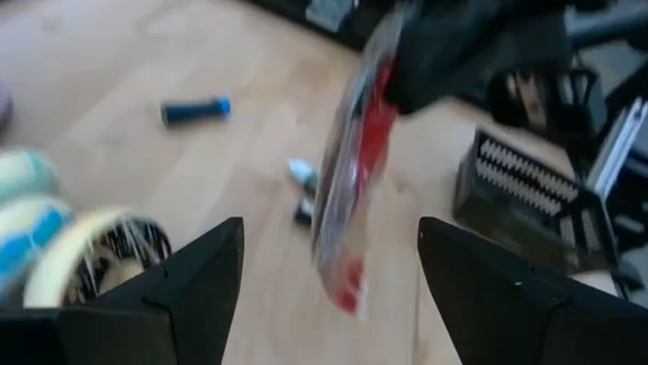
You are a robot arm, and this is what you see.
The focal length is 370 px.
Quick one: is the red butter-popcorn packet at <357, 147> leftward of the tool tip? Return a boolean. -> False
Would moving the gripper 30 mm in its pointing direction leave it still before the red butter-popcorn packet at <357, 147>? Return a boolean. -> True
